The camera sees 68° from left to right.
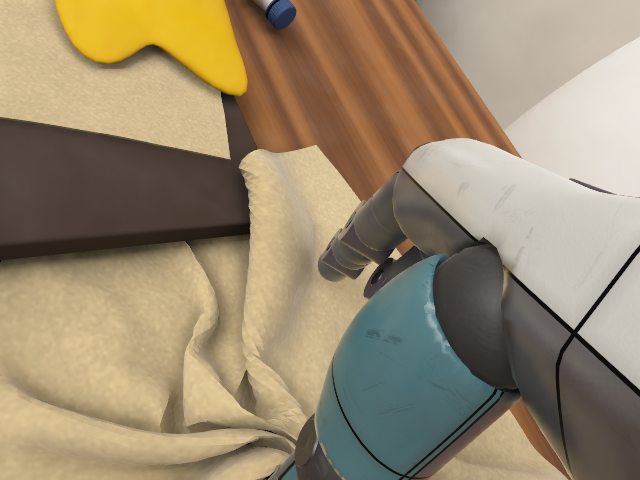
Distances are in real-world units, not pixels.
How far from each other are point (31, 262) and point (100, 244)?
28 millimetres

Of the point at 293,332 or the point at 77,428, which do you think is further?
the point at 293,332

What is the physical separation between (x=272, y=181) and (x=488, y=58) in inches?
49.11

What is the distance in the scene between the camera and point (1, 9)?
240 mm

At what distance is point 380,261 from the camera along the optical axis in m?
0.210

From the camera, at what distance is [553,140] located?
3.284 feet

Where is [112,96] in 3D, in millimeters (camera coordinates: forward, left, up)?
(249, 109, 75)

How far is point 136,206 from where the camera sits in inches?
8.79

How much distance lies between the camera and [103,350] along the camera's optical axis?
7.82 inches

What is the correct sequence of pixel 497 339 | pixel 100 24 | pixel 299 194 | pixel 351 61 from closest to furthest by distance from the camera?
pixel 497 339, pixel 100 24, pixel 299 194, pixel 351 61

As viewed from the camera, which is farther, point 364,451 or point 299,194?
point 299,194

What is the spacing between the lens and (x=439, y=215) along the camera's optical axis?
0.390 ft

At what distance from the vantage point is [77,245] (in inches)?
8.06

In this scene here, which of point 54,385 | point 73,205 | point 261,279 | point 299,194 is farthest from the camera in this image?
point 299,194

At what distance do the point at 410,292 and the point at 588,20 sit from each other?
1292 mm

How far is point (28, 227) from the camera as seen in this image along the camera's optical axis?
191 millimetres

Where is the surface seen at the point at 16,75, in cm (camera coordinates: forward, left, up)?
(22.5, 14.3, 7.8)

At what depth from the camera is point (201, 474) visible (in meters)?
0.182

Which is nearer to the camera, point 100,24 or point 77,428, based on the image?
point 77,428

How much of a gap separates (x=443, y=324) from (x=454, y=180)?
41 millimetres

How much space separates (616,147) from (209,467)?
0.975m

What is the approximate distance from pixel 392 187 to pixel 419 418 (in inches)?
3.56

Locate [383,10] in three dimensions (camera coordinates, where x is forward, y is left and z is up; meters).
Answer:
(0.583, -0.078, 0.282)
